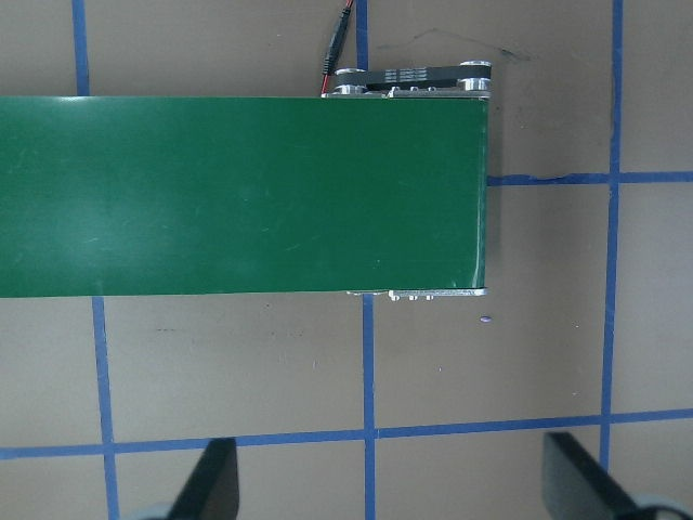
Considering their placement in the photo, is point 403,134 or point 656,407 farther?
point 656,407

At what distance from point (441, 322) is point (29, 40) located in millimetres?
439

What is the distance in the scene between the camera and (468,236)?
399 mm

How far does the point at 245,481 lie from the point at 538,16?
0.514m

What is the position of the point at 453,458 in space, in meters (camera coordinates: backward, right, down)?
(-0.497, 0.101, 0.198)

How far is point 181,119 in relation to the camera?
1.226 feet

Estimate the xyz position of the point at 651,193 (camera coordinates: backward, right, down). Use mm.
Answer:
(-481, 289, -64)

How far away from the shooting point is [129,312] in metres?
0.456

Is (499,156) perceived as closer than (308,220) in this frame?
No

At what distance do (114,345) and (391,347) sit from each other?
0.256 m

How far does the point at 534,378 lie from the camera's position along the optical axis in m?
0.494

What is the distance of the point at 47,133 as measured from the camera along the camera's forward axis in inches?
14.49

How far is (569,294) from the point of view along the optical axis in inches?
19.15

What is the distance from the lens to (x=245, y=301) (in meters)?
0.463

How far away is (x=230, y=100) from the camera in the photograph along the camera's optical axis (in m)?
0.374

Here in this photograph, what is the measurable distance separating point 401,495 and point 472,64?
0.403 m

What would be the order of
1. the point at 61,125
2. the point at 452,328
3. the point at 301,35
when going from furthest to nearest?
the point at 452,328
the point at 301,35
the point at 61,125

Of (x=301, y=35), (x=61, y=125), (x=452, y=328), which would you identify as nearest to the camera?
(x=61, y=125)

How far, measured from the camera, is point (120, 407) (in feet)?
1.527

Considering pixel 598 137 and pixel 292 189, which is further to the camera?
pixel 598 137

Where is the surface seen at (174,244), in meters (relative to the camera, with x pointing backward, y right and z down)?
(-0.383, -0.135, -0.012)

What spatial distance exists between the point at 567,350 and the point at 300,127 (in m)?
0.335

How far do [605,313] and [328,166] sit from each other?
12.36 inches
